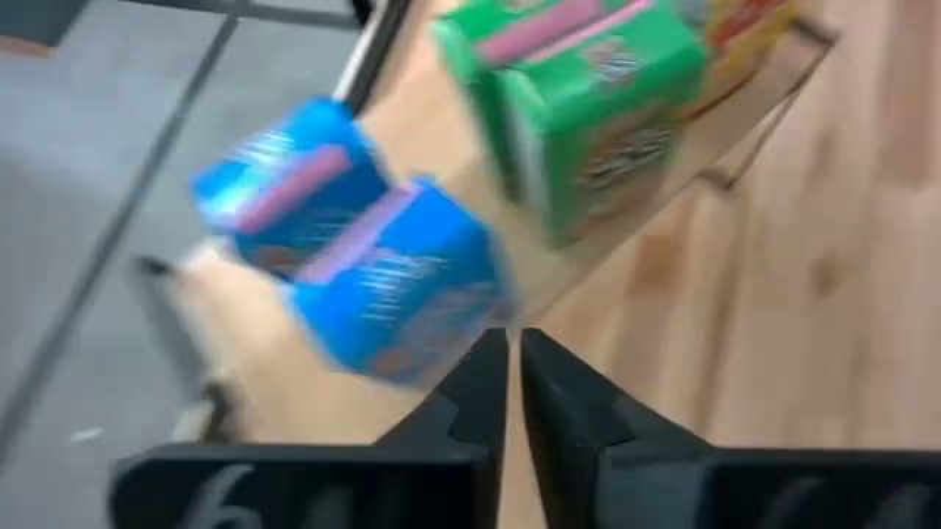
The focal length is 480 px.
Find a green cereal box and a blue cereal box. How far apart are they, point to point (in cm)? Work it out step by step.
Green cereal box: at (599, 90), depth ≈ 18.0 cm
Blue cereal box: at (299, 182), depth ≈ 19.3 cm
Difference across the image ≈ 12.3 cm
Depth difference = 19.3 − 18.0 = 1.3 cm
Straight-line distance = √(difference across the image² + depth difference²) = √(12.3² + 1.3²) = 12.4 cm
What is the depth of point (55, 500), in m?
1.409
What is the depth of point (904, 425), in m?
0.357
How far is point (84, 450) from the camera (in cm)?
144.1
